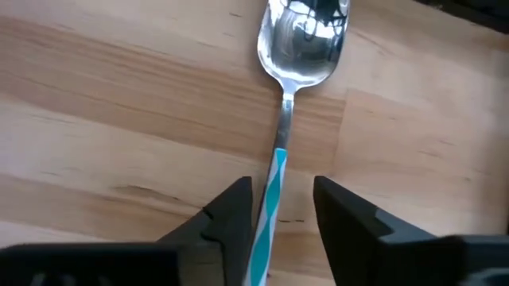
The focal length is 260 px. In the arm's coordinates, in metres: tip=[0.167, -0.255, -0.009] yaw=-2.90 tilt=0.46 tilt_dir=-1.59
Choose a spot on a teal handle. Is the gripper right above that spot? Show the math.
Teal handle: pixel (264, 219)
Spot straight below the gripper: (282, 187)
Gap right in the picture ≈ -0.007 m
Gap up in the picture ≈ -0.014 m
Picture right, in the arm's axes = (cos(yaw), sin(yaw)) = (cos(-2.90), sin(-2.90)) = (-0.971, -0.239)
Picture up, in the arm's axes = (-sin(yaw), cos(yaw)) = (0.239, -0.971)
Move = gap right × picture right + gap up × picture up = -0.007 × (-0.971, -0.239) + (-0.014) × (0.239, -0.971) = (0.003, 0.015) m
Target = tip + move = (0.167, -0.255) + (0.003, 0.015) = (0.170, -0.240) m
Length of the move = √(0.003² + 0.015²) = 0.015 m
Lined up (within 0.02 m)? 0.015 < 0.02, so yes
